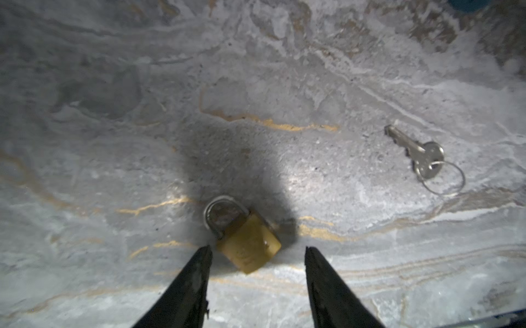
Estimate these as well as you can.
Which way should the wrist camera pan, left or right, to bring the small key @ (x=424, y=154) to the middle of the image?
right
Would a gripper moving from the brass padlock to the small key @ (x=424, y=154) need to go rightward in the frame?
yes
